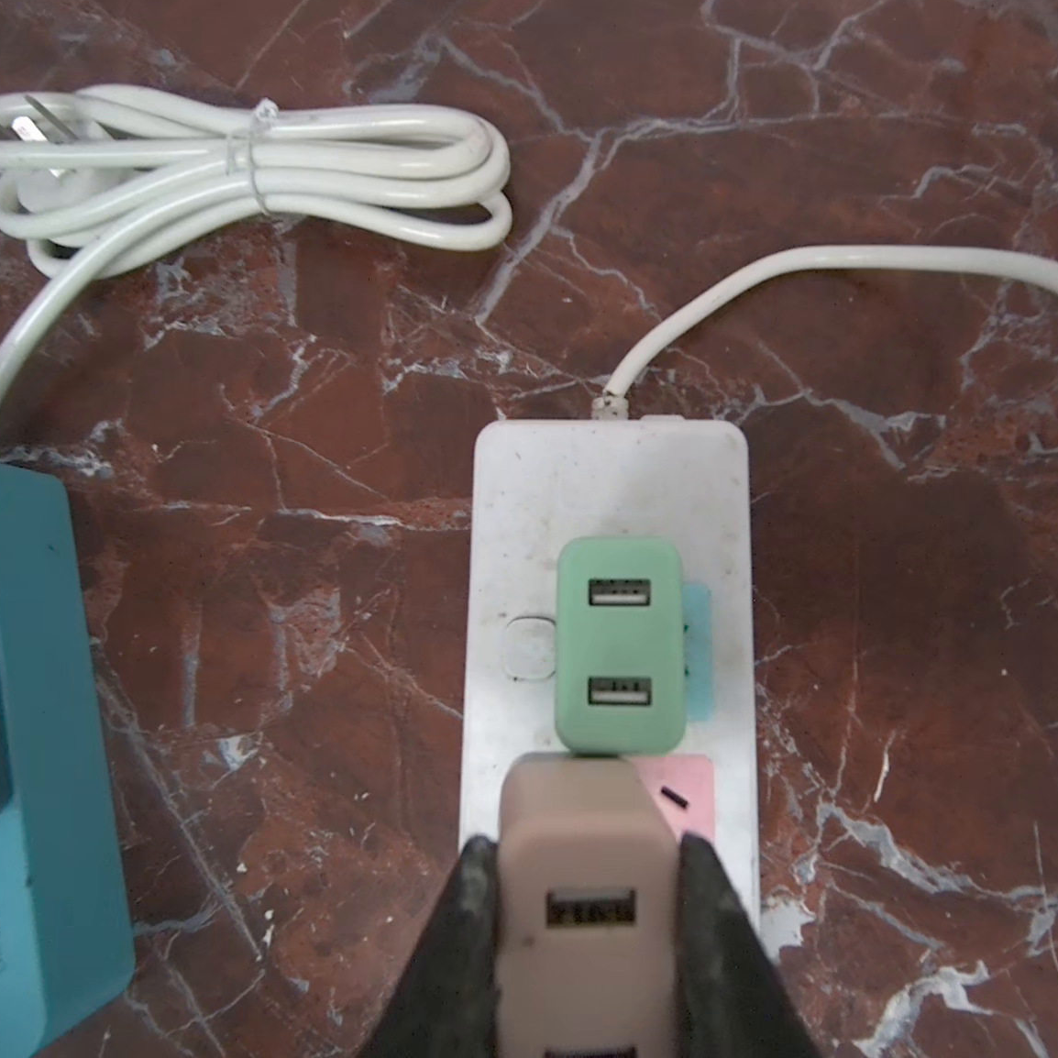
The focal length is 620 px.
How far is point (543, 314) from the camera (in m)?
0.218
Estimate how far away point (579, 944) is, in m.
0.074
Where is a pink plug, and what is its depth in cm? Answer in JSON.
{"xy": [585, 873], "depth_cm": 8.1}
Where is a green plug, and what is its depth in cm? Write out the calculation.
Pixel: (617, 644)
Edge pixels: (556, 645), (685, 645)
Size in pixels = 685 − 556 = 129 px
Physical size ≈ 2.6 cm
Distance from the camera = focal length × physical size / size in pixels = 620 × 2.6 / 129 = 12.5 cm
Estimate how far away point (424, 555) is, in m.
0.206
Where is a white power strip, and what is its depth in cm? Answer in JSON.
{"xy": [608, 477], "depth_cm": 17.5}
